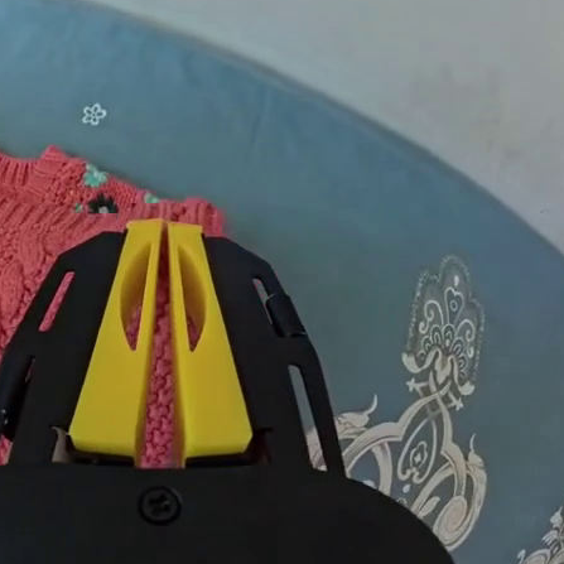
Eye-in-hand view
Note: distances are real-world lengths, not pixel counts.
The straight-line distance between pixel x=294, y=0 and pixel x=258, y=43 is 6 cm.
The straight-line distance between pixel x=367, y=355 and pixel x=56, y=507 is 27 cm.
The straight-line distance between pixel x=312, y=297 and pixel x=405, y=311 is 9 cm.
